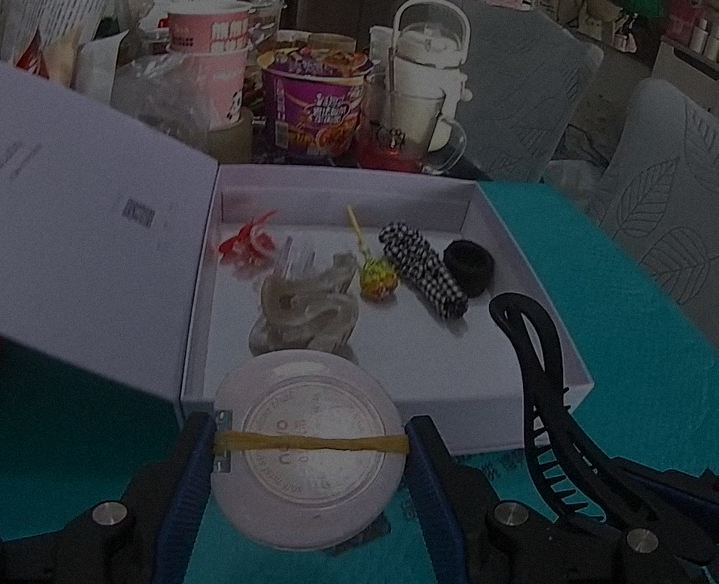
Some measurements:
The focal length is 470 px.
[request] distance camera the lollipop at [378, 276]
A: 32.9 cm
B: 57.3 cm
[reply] A
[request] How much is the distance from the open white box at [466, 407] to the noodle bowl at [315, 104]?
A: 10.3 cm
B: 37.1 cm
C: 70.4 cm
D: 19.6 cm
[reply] B
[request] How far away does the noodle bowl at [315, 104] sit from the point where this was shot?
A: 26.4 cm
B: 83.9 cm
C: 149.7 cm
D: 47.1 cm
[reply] D
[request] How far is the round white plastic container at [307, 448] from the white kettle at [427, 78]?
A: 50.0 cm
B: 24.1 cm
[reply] A
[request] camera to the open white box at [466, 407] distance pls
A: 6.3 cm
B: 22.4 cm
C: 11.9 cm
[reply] B
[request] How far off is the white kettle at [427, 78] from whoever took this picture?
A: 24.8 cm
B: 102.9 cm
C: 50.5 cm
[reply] C
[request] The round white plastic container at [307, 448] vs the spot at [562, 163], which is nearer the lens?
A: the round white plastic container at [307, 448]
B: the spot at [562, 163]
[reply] A
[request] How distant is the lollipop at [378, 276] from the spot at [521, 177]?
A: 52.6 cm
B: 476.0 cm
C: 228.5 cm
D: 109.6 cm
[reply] A
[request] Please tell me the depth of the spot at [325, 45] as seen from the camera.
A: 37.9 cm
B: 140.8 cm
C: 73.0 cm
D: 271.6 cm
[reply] C
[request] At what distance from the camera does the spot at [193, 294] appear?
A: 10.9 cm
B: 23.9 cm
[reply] B
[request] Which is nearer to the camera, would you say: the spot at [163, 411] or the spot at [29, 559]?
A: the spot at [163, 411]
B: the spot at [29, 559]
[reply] B
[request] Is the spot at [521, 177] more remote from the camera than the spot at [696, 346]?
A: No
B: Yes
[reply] B
